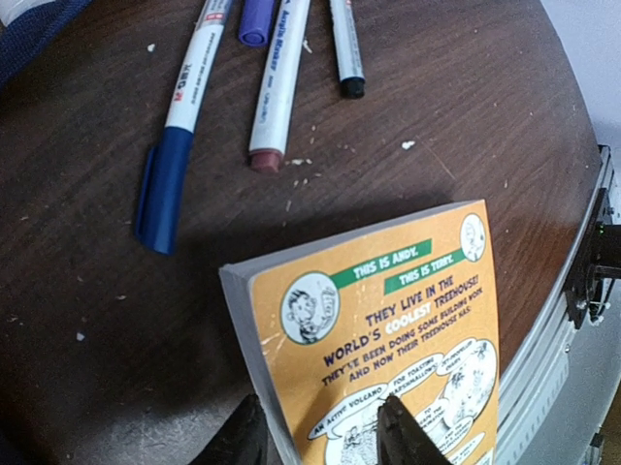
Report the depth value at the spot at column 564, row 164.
~10.1 in
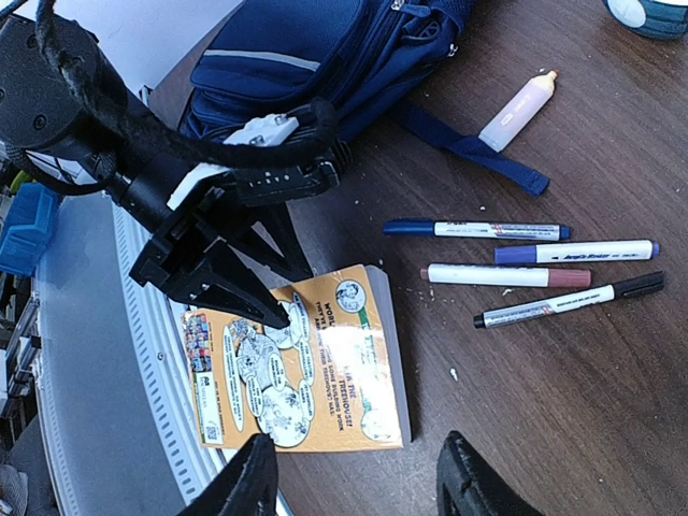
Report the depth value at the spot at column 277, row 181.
~6.2 in
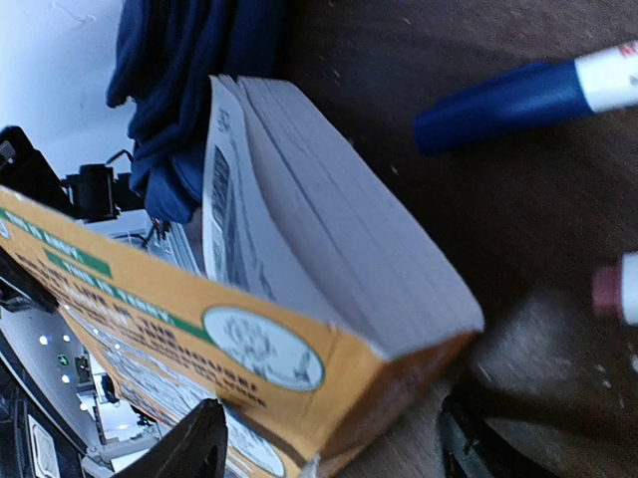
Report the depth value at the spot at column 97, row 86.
~20.1 in
